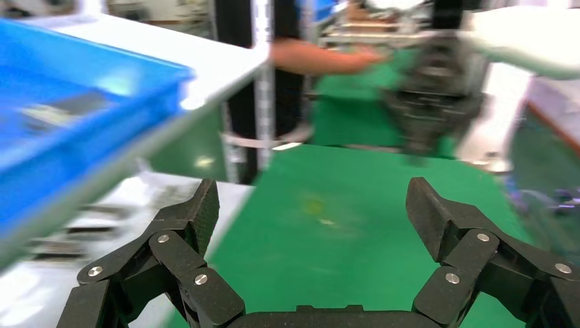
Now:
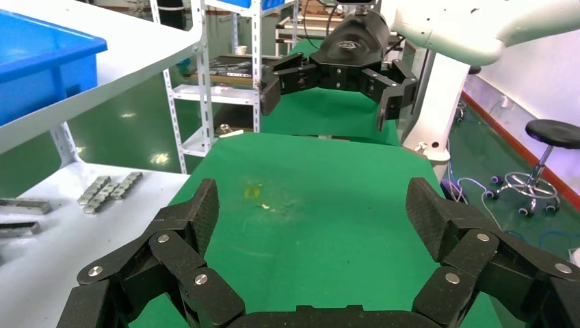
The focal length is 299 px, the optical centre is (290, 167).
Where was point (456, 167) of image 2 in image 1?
[519, 180]
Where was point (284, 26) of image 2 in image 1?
[329, 35]
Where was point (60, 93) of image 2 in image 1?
[155, 119]
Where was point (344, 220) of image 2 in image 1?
[407, 239]
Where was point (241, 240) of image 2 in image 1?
[303, 256]
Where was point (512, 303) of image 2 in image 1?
on the gripper
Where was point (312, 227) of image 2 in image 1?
[375, 245]
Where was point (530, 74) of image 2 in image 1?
out of view
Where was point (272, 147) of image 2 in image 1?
[328, 160]
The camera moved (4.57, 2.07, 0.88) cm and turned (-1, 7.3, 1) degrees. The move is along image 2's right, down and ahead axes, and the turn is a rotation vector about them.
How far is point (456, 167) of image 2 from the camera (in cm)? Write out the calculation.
Match in image 1: (519, 180)
Lens distortion: small
With the camera's turn undone = (519, 180) rotated by (1, -7.3, -1) degrees = (464, 171)
Shift in x = 464 - 456 = 8 px, too small to triangulate
Depth by eye ≈ 237.4 cm
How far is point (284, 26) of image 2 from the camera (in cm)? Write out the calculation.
Match in image 1: (329, 35)
Lens distortion: small
With the camera's turn undone = (329, 35) rotated by (1, -7.3, -1) degrees = (288, 29)
Shift in x = 288 - 284 = 4 px, too small to triangulate
Depth by eye ≈ 248.0 cm
